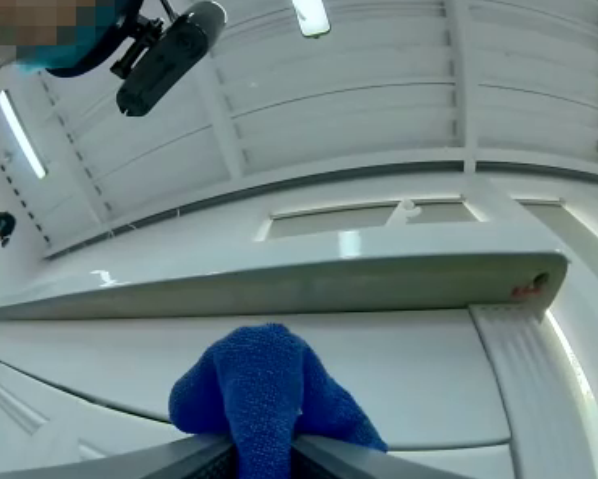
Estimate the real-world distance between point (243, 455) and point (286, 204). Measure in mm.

approx 2128 mm

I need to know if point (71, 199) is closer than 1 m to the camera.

no

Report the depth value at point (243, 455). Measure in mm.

It's about 64 mm away.

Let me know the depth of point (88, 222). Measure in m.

2.741 m from the camera.

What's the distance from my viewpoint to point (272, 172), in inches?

88.7 in, roughly.

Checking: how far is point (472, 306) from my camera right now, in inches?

6.1 in from the camera.

